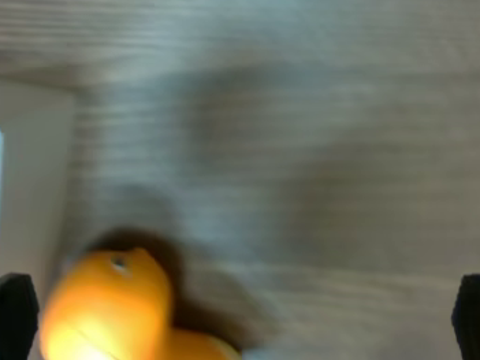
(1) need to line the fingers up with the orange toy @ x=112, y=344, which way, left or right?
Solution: left
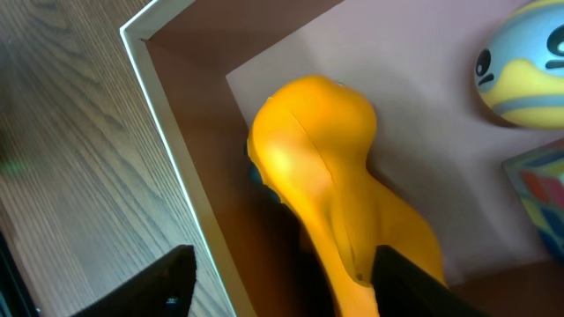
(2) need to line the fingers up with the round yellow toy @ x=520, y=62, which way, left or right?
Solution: right
